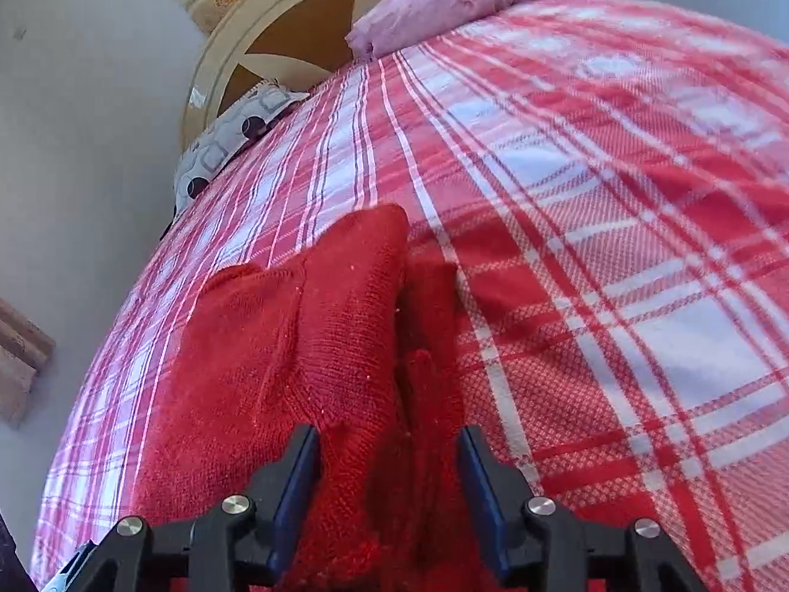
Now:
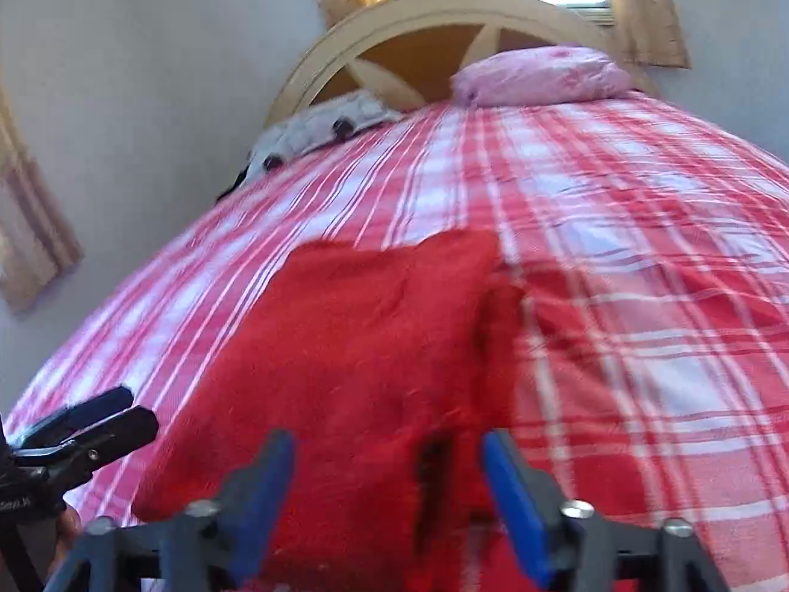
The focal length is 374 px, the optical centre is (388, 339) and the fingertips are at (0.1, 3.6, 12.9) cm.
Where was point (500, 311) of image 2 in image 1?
[428, 305]
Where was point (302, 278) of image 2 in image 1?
[220, 316]
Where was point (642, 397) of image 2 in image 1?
[644, 389]
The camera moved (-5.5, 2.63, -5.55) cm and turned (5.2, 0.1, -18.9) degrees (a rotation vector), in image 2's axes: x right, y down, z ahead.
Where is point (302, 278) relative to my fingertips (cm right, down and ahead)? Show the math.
Same point in image 1: (220, 316)
Lens distortion: too large to triangulate
Estimated depth ≈ 29.5 cm
Right of the camera ≈ -7.0 cm
Down from the camera ≈ -5.0 cm
Offset = (right, down, depth) − fingertips = (-7.0, -5.0, 29.5) − (0.1, 3.6, 12.9) = (-7.1, -8.6, 16.6) cm
Is that point where the fingertips would close? no
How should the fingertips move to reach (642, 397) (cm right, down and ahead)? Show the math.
Same point in image 1: (644, 389)
Lens distortion: large, but it has little effect on this depth
Without the rotation = (644, 389) rotated by (-5.2, -0.1, 18.9) degrees = (613, 506)
Parallax in y = 506 − 397 = 109 px
Pixels from centre = 506 − 339 = 167 px
Depth = (focal length × move down − pixels from centre × move ahead) / parallax = (374 × 2.63 − 167 × (-5.55)) / 109 = (983.62 − (-926.85)) / 109 = 1910.47 / 109 = 17.5 cm
Right of the camera ≈ 14.4 cm
Down from the camera ≈ 3.3 cm
Offset = (right, down, depth) − fingertips = (14.4, 3.3, 17.5) − (0.1, 3.6, 12.9) = (14.3, -0.3, 4.6) cm
Is that point where the fingertips would close? no
